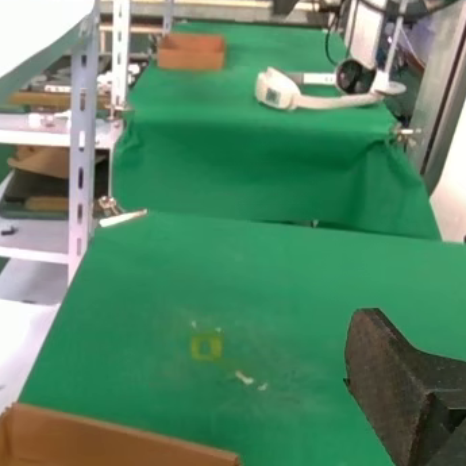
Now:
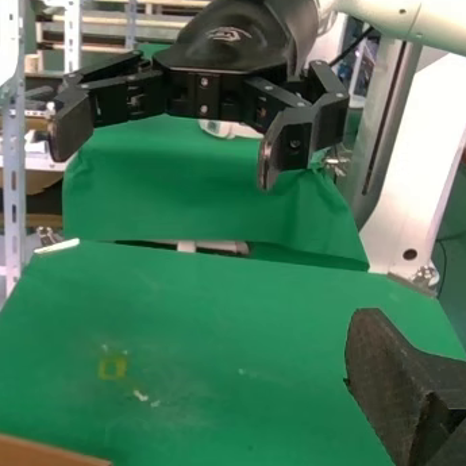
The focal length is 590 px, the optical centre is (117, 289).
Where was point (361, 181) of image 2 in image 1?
[418, 161]
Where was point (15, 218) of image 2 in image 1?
[82, 183]
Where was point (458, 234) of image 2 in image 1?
out of view
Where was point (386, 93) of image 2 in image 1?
[451, 64]
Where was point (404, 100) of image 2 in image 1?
out of view
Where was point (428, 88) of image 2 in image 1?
out of view
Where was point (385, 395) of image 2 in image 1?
on the gripper
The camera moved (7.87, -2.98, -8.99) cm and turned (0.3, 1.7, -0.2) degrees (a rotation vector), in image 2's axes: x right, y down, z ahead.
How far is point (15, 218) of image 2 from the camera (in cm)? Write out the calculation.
Match in image 1: (82, 183)
Lens distortion: small
With the camera's turn undone = (82, 183) rotated by (-0.3, -1.7, 0.2) degrees = (65, 186)
Disparity in x = 65 - 15 = 50 px
Pixels from centre = 65 - 117 = -52 px
Depth = (focal length * move right - pixels from centre * move ahead) / disparity = (590 * 7.87 - (-52) * (-8.99)) / 50 = (4643.3 - 467.48) / 50 = 4175.82 / 50 = 83.5 cm
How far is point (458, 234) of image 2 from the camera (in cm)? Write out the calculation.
Match in image 1: out of view, so can't triangulate
Depth ≈ 292.2 cm
